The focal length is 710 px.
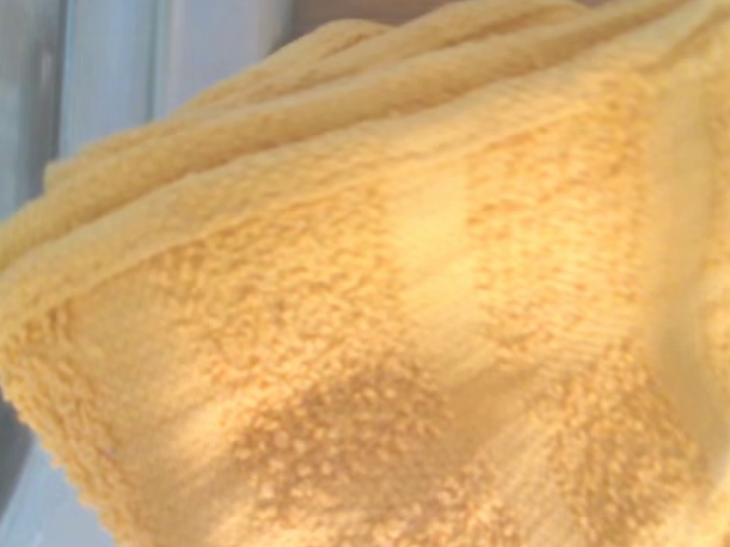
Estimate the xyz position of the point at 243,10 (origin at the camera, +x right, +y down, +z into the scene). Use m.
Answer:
(-0.025, -0.055, 0.151)

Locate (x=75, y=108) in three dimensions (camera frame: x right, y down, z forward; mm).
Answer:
(-57, -32, 142)

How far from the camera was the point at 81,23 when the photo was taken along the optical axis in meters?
0.142

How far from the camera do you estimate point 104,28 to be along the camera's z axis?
0.471 feet

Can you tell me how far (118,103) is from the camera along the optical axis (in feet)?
0.472

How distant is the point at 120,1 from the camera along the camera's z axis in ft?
0.473

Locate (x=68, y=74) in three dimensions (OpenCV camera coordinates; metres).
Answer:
(-0.058, -0.039, 0.142)

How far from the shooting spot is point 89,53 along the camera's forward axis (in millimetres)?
143

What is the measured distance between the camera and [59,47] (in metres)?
0.141

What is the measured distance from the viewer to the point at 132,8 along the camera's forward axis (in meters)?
0.145

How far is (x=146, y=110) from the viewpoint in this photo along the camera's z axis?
14.5 cm

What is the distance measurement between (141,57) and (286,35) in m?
0.030

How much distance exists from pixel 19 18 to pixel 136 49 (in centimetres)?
2.2

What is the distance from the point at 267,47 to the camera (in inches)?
6.01
